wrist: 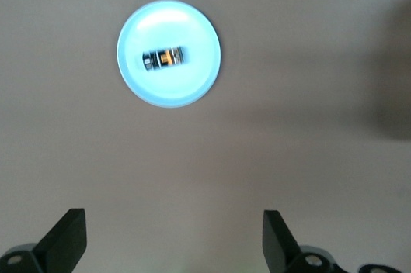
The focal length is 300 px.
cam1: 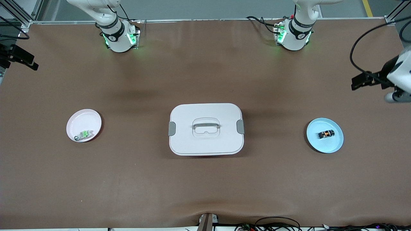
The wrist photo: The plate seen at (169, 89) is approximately 18.7 cm in width.
